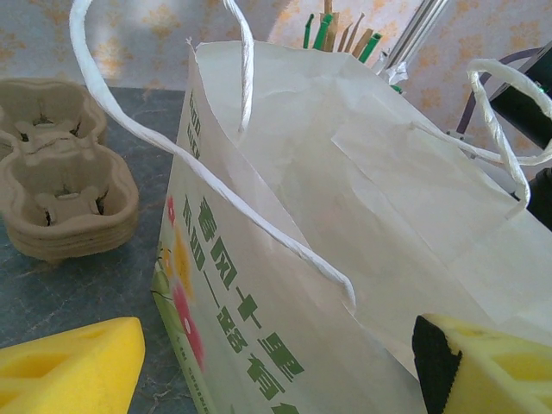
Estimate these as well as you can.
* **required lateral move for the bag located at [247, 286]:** left
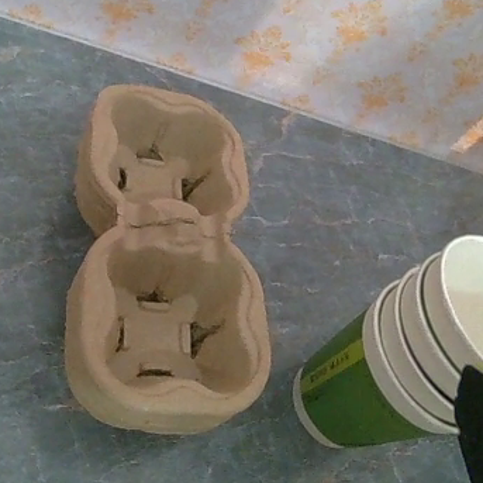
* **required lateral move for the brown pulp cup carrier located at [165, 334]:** left
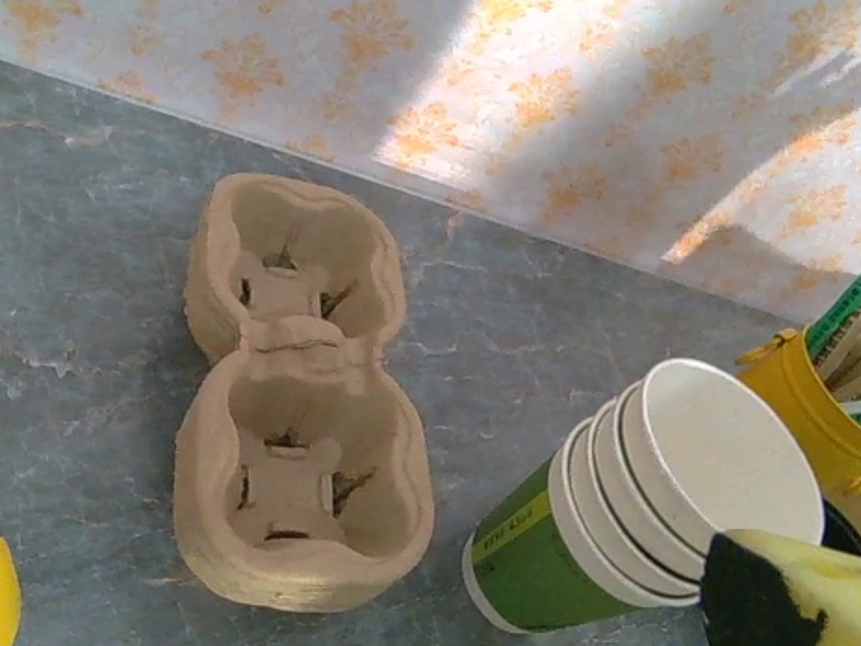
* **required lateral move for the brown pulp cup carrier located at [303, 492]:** left
